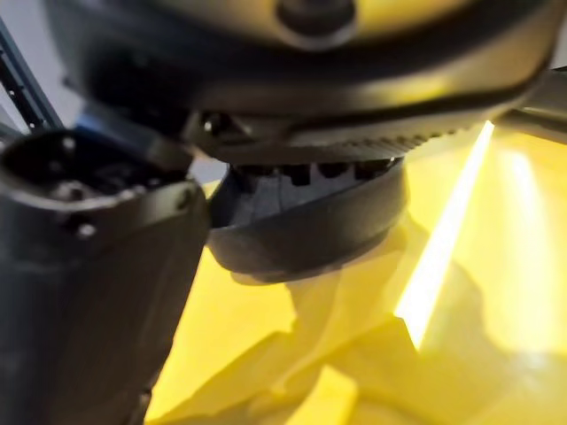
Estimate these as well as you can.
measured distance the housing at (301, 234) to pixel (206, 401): 8.0cm.
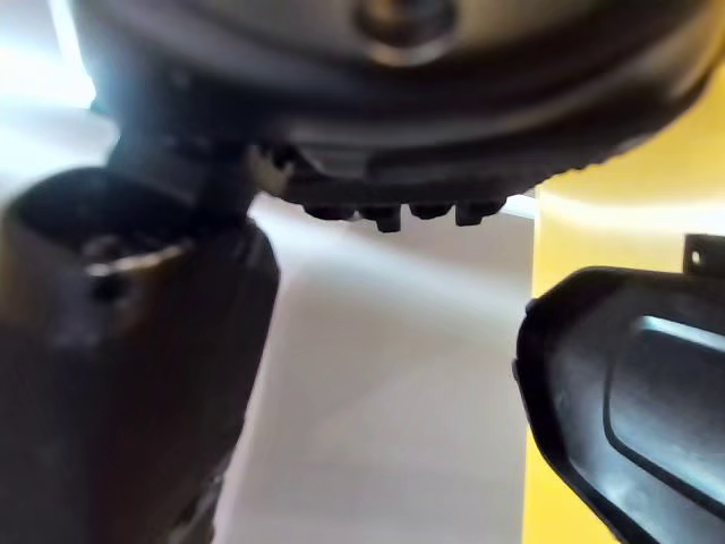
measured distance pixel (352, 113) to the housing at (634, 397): 15.6cm.
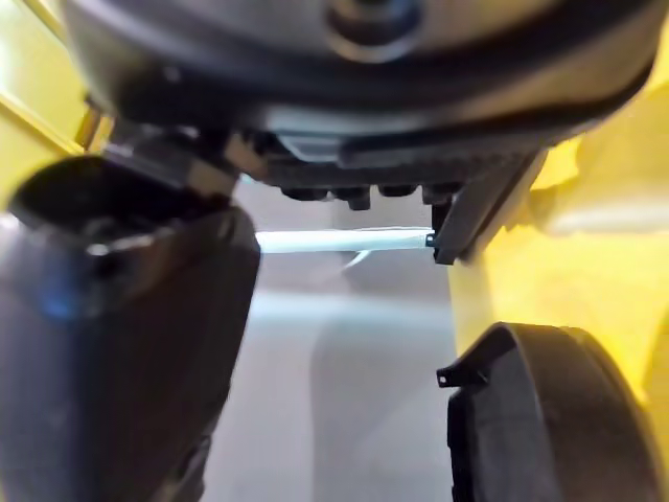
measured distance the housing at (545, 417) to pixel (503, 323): 3.9cm.
